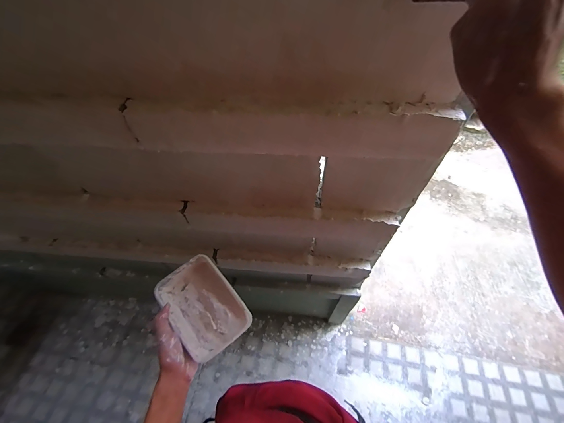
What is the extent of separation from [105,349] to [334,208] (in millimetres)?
1573

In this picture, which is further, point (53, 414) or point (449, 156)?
point (449, 156)

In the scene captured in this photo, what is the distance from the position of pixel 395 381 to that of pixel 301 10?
5.406ft

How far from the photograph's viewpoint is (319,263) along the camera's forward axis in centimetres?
82.7

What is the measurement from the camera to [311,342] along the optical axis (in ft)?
4.74

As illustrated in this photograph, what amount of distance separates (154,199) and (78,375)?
127.9 centimetres

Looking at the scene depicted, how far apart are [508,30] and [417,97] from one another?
187mm

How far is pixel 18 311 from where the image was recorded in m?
1.42

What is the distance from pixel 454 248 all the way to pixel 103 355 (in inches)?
93.44

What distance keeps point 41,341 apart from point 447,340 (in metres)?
2.32

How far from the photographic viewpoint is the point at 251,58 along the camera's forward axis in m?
0.36

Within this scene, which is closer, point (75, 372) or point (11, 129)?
point (11, 129)

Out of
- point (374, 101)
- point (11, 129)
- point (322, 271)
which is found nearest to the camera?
point (374, 101)

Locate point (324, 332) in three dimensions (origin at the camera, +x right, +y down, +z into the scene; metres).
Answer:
(0.251, 0.717, 1.468)

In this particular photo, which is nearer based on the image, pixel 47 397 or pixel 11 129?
pixel 11 129

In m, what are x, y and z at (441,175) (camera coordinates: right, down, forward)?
(1.399, -0.315, 2.172)

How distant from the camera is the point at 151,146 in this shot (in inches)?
17.98

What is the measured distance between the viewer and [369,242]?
27.53 inches

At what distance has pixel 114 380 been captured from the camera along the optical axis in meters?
1.30

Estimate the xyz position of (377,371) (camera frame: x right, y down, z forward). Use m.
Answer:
(0.523, 0.878, 1.356)

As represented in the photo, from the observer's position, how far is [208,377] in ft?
4.34

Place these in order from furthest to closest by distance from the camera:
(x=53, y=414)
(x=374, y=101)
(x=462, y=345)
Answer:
(x=462, y=345) → (x=53, y=414) → (x=374, y=101)

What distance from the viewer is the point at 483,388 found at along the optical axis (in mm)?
1299
